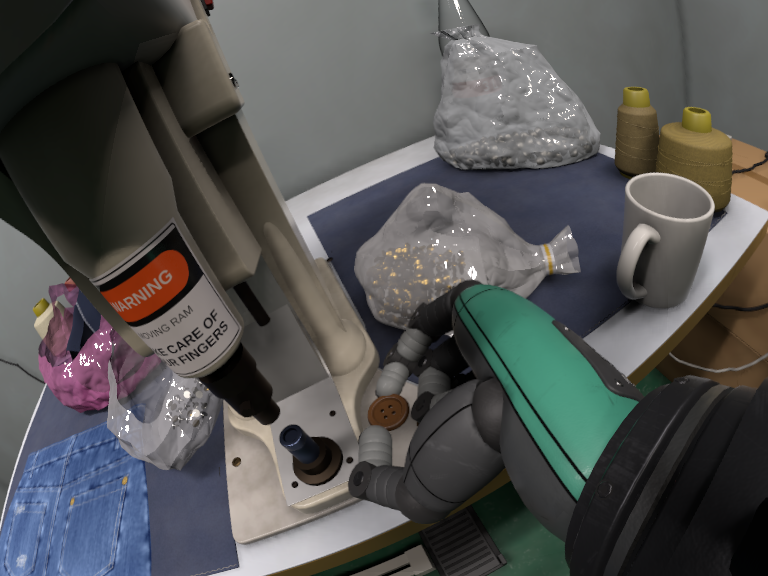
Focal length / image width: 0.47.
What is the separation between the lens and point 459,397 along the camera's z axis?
3.83 inches

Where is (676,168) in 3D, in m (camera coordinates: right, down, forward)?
(0.340, -0.139, 0.308)

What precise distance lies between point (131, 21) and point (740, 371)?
3.670 feet

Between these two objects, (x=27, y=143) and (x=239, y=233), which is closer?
(x=27, y=143)

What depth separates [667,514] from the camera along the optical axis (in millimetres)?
37

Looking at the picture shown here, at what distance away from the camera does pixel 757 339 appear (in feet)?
1.612

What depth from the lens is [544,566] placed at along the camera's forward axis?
0.634 meters

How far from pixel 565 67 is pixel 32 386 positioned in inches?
75.03

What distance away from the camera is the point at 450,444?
9.3 cm

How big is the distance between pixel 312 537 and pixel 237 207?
232 millimetres

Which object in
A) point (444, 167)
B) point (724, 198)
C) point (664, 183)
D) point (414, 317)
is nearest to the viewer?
point (414, 317)

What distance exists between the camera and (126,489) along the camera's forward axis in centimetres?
26.8

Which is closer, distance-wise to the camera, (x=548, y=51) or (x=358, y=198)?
(x=358, y=198)

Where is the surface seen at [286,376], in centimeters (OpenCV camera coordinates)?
(-7.9, 7.2, 28.1)

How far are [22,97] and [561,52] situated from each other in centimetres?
117.8

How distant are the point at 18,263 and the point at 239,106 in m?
0.939

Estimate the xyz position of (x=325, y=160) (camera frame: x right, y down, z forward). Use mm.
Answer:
(-132, -288, 777)

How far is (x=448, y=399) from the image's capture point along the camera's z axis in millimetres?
100

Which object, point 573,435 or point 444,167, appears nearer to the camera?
point 573,435

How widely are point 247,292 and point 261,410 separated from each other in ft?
0.205

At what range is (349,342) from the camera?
0.300 meters

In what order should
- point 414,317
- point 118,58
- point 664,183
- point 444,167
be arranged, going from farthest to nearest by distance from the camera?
1. point 444,167
2. point 664,183
3. point 414,317
4. point 118,58

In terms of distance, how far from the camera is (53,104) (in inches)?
2.66
